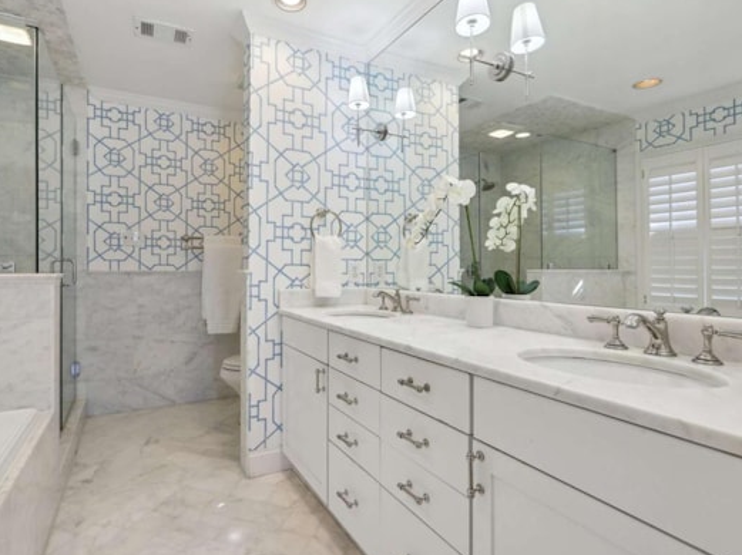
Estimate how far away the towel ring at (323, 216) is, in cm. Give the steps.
Endpoints: (309, 223), (342, 223)
Actual size ≈ 18.9 cm
Size in pixels = 342 - 309 = 33 px
Focal length ≈ 390 px
Depth = focal length * actual size / size in pixels = 390 * 18.9 / 33 = 223.4 cm
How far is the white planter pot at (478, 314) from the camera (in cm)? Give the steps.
Endpoints: (480, 296), (480, 328)
Actual size ≈ 11.9 cm
Size in pixels = 328 - 296 = 32 px
Depth = focal length * actual size / size in pixels = 390 * 11.9 / 32 = 145.0 cm
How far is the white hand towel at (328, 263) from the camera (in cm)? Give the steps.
Endpoints: (330, 234), (327, 298)
Actual size ≈ 35.1 cm
Size in pixels = sqrt((330 - 327)^2 + (298 - 234)^2) = 64 px
Depth = focal length * actual size / size in pixels = 390 * 35.1 / 64 = 213.9 cm
